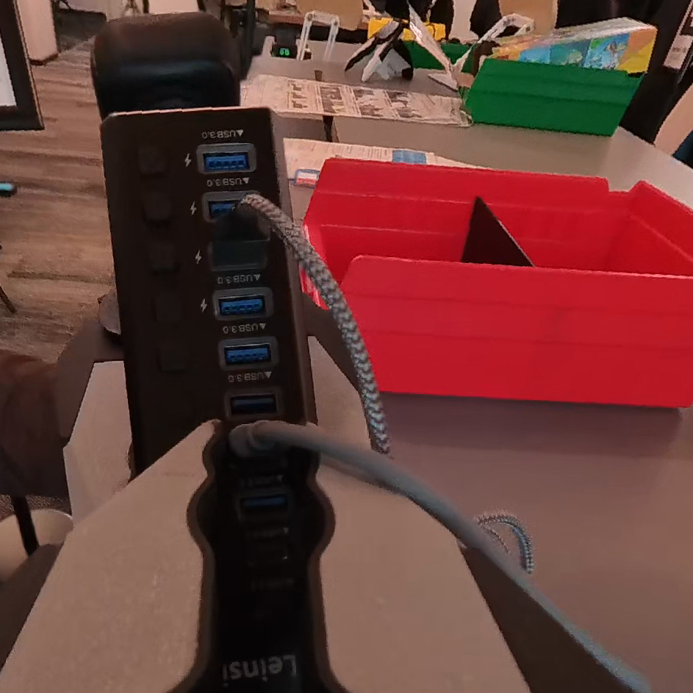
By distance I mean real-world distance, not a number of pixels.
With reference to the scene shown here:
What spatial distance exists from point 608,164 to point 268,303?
42.87 inches

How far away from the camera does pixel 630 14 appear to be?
4333mm

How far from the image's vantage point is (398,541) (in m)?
0.094

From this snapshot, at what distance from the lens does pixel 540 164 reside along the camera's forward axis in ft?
3.565

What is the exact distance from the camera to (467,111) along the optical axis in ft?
4.500

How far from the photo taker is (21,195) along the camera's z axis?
9.736ft

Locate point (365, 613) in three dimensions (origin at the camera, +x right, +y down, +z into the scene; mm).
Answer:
(2, 38, 77)

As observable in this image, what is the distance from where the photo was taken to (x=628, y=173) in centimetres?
110.0

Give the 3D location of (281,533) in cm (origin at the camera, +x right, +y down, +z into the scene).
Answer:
(-1.7, 4.7, 13.8)

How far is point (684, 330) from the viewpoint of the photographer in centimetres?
43.3

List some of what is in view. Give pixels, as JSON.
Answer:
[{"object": "grey cable", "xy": [405, 482]}]

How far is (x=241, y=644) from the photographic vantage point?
13.1cm
